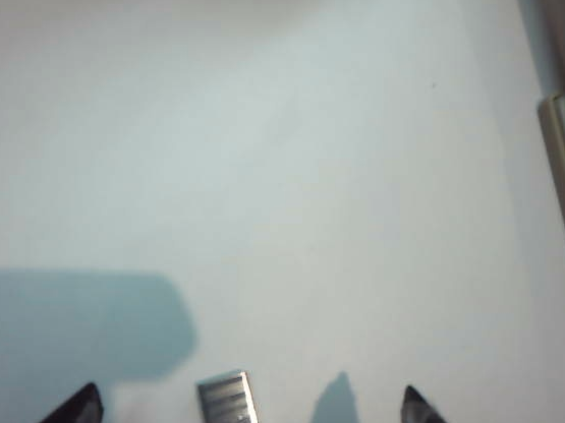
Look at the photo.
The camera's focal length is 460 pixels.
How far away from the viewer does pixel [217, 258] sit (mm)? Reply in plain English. The distance from the camera to pixel [217, 258] comes out to 135 millimetres.
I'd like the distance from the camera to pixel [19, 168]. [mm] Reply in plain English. The picture puts pixel [19, 168] at a depth of 135 millimetres.
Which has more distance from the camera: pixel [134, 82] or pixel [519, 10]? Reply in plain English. Checking pixel [519, 10] against pixel [134, 82], the farther from the camera turns out to be pixel [519, 10].
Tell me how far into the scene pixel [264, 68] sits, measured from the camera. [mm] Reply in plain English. The distance from the camera to pixel [264, 68] comes out to 160 millimetres.
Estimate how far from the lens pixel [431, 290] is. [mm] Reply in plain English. Judging by eye, pixel [431, 290] is 143 millimetres from the camera.
